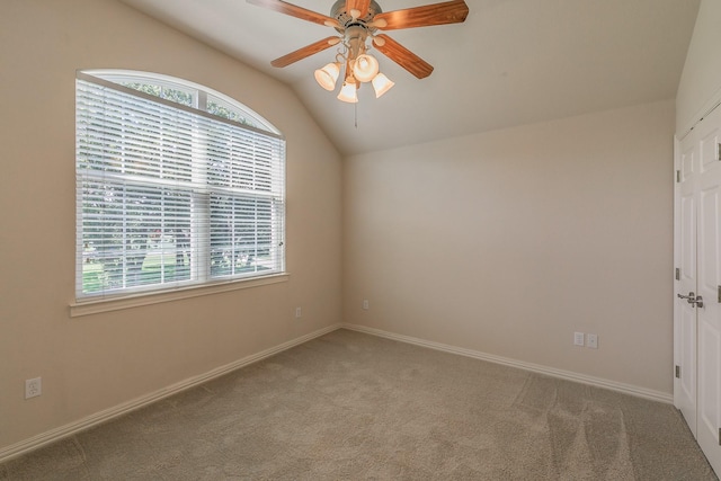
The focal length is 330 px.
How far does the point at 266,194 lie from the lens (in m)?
3.40

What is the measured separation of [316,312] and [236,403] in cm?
164

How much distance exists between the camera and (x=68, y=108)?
2.08 m

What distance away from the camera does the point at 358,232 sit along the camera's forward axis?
427 centimetres

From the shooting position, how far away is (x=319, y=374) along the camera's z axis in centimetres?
298

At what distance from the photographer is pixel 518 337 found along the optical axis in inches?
125

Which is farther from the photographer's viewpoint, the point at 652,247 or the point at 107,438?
the point at 652,247

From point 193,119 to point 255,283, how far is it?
158 cm

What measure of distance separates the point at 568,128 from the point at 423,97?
1.33 metres

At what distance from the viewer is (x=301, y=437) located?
208 cm

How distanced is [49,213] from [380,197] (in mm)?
3018

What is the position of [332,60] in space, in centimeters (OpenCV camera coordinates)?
(-25, -162, 292)

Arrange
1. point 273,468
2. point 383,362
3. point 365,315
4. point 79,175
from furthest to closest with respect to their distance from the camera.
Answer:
1. point 365,315
2. point 383,362
3. point 79,175
4. point 273,468

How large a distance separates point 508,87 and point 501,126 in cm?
46

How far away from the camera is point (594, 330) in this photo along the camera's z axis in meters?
2.82

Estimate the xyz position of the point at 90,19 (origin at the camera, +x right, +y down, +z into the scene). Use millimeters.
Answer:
(-1794, -1468, 2164)

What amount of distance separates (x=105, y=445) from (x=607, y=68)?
4289 mm

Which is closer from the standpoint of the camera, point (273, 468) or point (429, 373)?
point (273, 468)

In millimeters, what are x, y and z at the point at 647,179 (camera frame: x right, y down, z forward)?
(2283, -484, 2592)

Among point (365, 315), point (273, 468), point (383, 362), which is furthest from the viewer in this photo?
point (365, 315)

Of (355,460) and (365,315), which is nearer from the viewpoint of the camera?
(355,460)

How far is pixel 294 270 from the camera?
3.73 meters

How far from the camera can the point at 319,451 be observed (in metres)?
1.96
